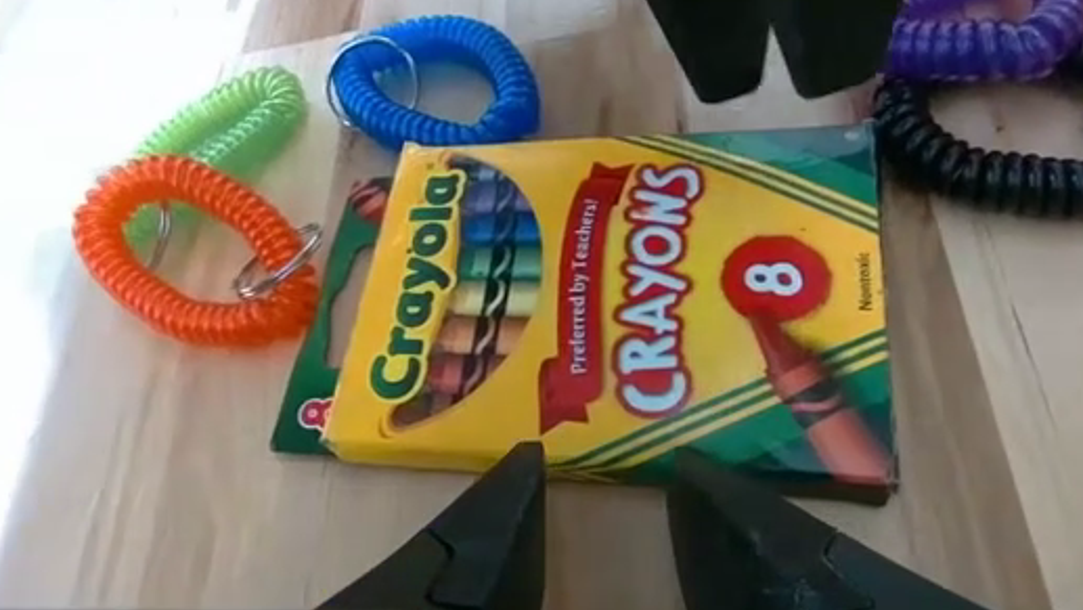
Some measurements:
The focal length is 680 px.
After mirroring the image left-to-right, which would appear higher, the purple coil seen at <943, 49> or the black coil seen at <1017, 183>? The purple coil.
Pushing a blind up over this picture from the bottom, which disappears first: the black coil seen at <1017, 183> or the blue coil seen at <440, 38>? The black coil.
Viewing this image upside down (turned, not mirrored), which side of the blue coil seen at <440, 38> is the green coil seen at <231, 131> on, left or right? Right.
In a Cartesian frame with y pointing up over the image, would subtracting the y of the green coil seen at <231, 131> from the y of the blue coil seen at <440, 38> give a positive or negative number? Positive.
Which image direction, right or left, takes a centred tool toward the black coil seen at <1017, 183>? Right.
